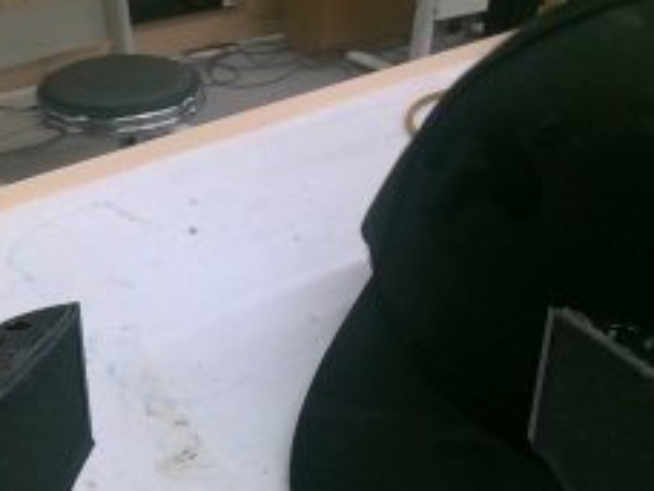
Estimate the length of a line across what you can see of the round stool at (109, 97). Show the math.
Physical size ≈ 30.3 cm
Edge pixels: (38, 97), (202, 97)
Size in the image = 202 - 38 = 164 px
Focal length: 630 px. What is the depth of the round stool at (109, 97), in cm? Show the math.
Depth = focal length × physical size / size in the image = 630 × 30.3 / 164 = 116.4 cm
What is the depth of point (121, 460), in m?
0.233
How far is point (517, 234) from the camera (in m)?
0.216
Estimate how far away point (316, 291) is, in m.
0.311
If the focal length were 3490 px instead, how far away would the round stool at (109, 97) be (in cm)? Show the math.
Depth = focal length × physical size / size in the image = 3490 × 30.3 / 164 = 644.8 cm
